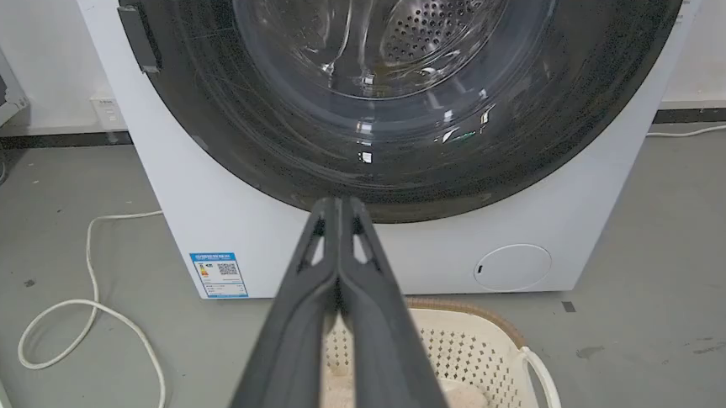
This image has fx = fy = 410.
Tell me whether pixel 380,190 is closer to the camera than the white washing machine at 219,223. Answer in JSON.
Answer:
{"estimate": true}
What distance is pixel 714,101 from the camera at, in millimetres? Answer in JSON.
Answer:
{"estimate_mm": 1030}
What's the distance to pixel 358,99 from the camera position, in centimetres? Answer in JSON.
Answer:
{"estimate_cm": 48.1}
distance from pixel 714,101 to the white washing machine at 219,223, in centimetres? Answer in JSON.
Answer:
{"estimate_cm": 122.5}
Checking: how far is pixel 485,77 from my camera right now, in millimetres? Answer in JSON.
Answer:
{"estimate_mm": 454}
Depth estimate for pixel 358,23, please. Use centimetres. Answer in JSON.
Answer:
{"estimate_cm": 43.0}
